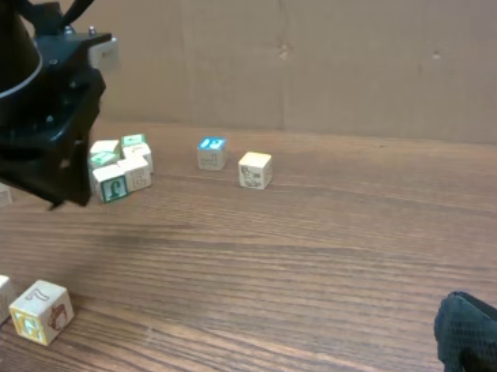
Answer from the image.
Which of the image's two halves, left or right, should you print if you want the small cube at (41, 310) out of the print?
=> right
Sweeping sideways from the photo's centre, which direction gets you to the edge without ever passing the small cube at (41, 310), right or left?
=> right
